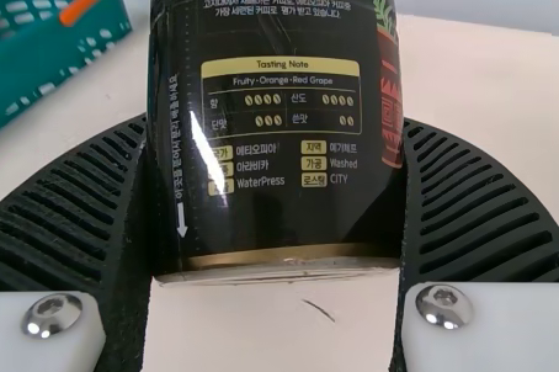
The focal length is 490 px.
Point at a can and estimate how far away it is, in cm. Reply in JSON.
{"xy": [275, 96], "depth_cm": 9.4}
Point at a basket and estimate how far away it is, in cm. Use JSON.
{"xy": [1, 46], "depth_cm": 44.4}
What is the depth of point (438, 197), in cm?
9.2
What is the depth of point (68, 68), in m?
0.51
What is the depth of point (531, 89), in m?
0.39
